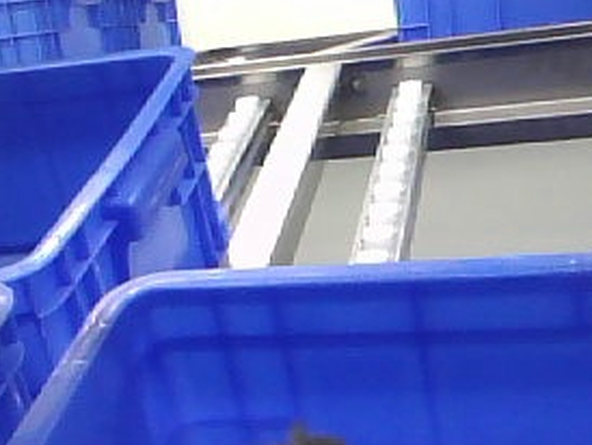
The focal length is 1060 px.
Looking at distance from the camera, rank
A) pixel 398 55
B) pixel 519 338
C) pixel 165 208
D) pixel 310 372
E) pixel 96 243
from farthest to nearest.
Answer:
pixel 398 55, pixel 165 208, pixel 96 243, pixel 310 372, pixel 519 338

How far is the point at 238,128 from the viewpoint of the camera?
3.568 feet

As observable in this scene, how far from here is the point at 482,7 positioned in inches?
57.64

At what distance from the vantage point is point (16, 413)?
0.51 m

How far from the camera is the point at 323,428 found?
1.693 ft

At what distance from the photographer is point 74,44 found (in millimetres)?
1655

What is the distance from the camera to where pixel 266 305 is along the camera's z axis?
0.49m

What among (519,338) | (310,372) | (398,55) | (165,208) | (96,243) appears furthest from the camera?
(398,55)

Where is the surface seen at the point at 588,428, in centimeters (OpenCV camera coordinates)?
(13.3, 9.4, 48.7)

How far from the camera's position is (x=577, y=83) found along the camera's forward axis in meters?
1.10

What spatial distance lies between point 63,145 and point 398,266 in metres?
0.44

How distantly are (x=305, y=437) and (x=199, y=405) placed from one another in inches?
16.40

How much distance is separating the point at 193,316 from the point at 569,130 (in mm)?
701

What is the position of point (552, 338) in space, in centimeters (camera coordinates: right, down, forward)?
(11.1, 5.0, 46.6)

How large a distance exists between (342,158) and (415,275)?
0.67 metres

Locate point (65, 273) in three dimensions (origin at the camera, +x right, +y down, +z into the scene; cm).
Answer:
(-12.2, 2.7, 56.1)

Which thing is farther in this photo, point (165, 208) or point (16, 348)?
point (165, 208)

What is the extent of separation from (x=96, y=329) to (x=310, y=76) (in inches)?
27.12

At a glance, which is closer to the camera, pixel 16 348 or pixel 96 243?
pixel 16 348

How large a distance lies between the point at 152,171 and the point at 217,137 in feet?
1.42

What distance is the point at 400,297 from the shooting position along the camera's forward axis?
47.0 cm

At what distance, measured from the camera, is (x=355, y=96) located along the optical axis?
1148 millimetres

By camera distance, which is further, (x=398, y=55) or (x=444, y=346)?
(x=398, y=55)
